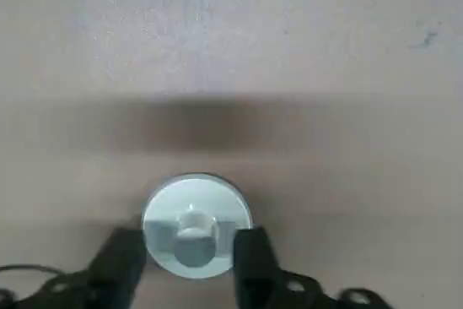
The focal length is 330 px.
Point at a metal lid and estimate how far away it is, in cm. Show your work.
Position in the image: (196, 225)
Endpoints: (169, 271), (219, 178)
Size in pixels = √((219 - 169)² + (271 - 178)²) = 106 px
True size ≈ 5.9 cm
Distance from the camera = focal length × true size / size in pixels = 330 × 5.9 / 106 = 18.4 cm
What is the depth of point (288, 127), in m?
0.18
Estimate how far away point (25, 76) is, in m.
0.17
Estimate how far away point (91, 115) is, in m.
0.18
